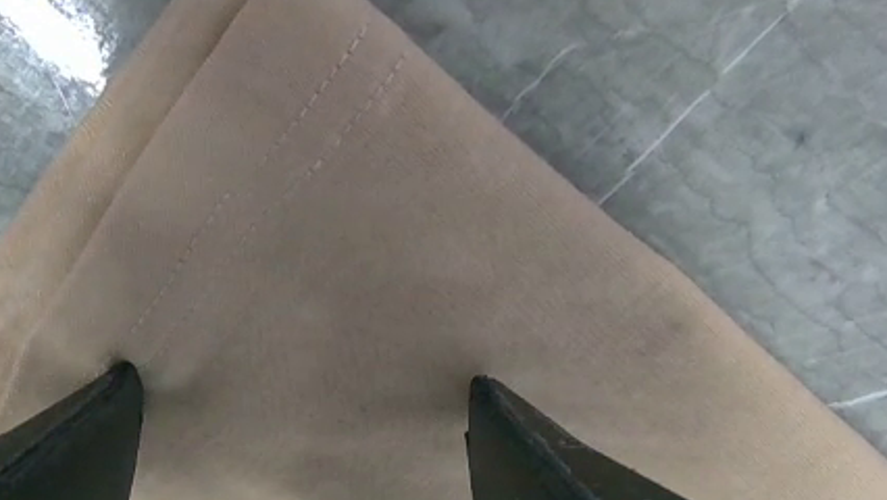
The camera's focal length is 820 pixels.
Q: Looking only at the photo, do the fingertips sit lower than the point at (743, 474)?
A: No
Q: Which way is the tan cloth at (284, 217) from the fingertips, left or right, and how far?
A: Left by 0.3 cm
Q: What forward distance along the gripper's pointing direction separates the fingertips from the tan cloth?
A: 1.8 cm
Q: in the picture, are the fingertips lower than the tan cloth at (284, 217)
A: Yes
